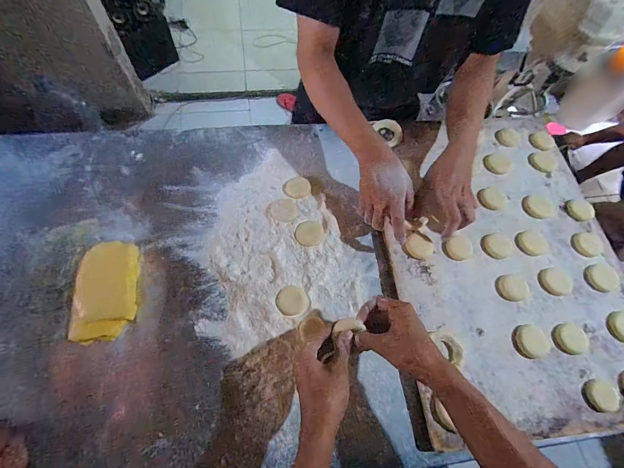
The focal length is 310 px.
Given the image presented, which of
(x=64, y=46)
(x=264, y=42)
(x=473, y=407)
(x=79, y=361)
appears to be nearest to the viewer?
(x=473, y=407)

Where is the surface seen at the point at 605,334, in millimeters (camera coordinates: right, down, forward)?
(469, 161, 503)

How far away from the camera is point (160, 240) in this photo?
546 millimetres

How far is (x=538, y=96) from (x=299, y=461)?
2.070 m

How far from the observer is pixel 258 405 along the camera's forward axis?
452 millimetres

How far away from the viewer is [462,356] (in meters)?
0.474

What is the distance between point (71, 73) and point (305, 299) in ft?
5.537

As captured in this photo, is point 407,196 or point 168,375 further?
point 407,196

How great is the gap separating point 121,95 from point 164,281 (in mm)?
1575

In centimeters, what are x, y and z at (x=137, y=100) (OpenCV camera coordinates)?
(-95.7, -73.4, 170.6)

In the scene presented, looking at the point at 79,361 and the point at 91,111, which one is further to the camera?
the point at 91,111

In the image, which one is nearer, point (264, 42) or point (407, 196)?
point (407, 196)

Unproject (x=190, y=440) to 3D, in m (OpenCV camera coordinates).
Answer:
(-0.166, 0.281, 0.425)

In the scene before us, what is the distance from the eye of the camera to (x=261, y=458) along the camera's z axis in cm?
42.3

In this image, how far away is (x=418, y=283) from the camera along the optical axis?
0.524 metres

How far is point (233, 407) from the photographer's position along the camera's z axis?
0.449 metres

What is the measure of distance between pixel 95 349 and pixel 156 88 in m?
1.865

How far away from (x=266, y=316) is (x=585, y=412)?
0.489m

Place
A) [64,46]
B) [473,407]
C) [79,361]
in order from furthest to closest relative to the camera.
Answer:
1. [64,46]
2. [79,361]
3. [473,407]

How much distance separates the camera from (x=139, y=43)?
180.8 centimetres

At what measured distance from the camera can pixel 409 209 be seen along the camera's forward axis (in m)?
0.551

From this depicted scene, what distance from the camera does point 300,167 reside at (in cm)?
63.6

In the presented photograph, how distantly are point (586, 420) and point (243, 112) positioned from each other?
76.43 inches
